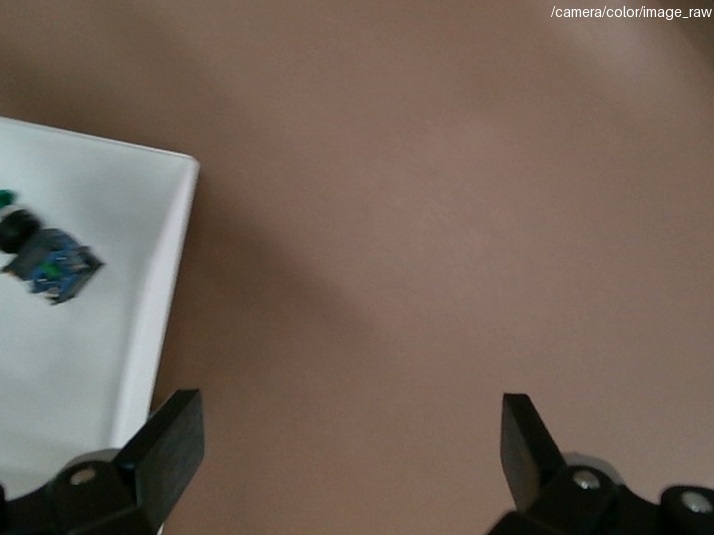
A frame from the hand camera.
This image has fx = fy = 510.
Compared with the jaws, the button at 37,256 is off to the left.
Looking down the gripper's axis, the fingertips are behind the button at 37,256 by 20.2cm.
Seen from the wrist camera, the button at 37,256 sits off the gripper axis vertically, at 1.1cm up.
